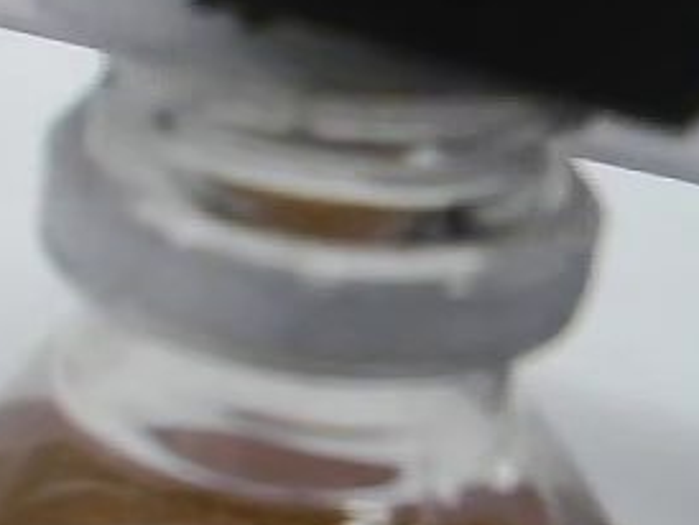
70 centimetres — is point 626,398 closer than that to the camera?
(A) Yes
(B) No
A
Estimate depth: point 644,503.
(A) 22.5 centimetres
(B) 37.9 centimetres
B
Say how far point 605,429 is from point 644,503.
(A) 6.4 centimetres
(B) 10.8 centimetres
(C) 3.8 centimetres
C
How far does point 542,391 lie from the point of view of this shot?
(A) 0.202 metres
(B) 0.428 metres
B
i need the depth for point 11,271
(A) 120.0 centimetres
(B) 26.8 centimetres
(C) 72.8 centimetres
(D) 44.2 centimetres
D
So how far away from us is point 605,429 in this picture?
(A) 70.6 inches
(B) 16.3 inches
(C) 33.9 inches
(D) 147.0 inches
B
